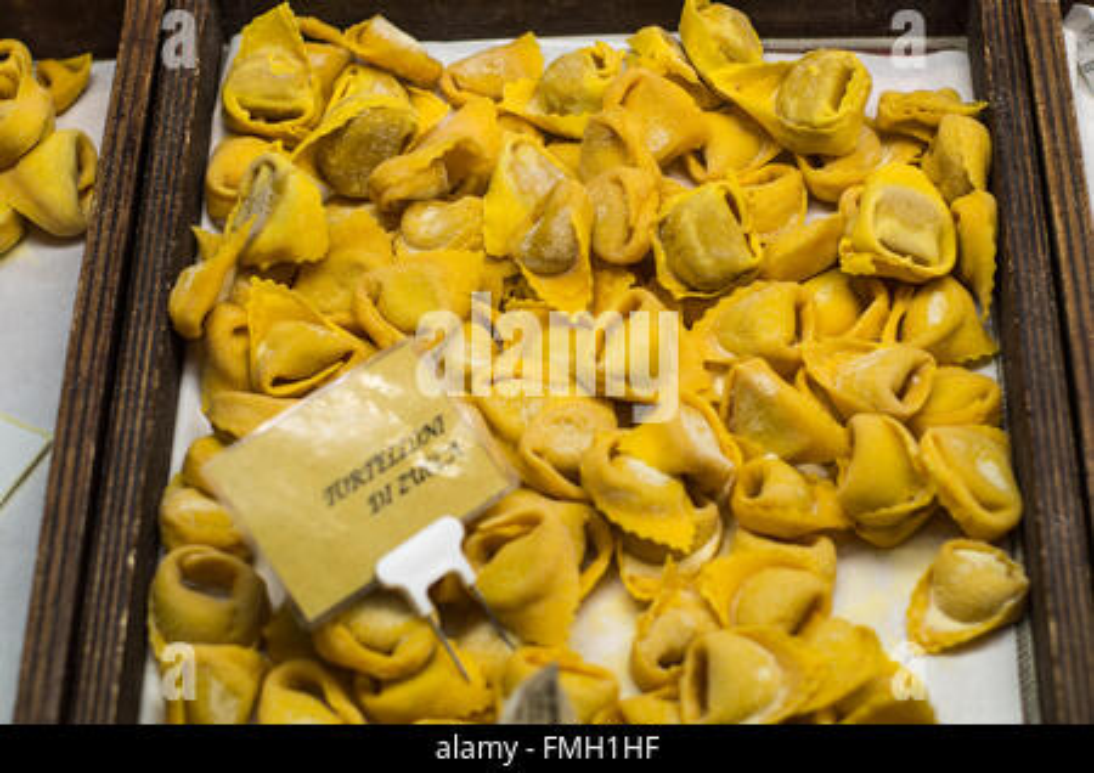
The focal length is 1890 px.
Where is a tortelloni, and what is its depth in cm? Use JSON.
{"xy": [803, 100], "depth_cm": 70.3}
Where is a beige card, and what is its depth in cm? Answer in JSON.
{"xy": [356, 477], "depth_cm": 59.3}
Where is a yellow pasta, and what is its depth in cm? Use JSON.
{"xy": [883, 480], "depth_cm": 62.0}
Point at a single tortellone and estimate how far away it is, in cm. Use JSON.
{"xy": [966, 594], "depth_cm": 60.7}
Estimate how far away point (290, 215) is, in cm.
66.8
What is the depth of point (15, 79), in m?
0.74
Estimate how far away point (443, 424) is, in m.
0.60
